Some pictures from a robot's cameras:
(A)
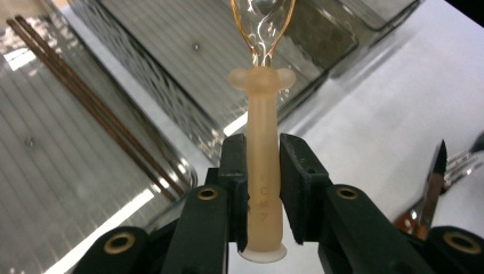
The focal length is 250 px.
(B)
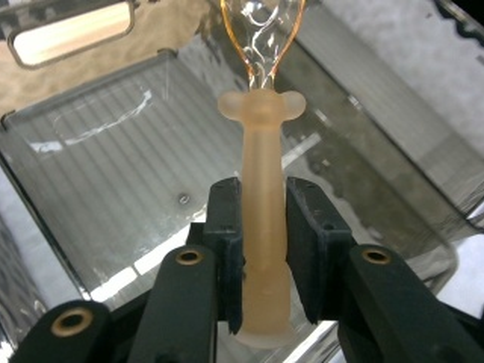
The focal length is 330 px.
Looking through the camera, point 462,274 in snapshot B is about 251 millimeters away.
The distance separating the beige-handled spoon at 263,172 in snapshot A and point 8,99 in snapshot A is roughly 257 millimeters.
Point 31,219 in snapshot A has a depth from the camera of 186 millimeters.
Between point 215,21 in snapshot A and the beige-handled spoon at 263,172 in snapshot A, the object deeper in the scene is point 215,21 in snapshot A.
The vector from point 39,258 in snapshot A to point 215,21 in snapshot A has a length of 281 millimeters.
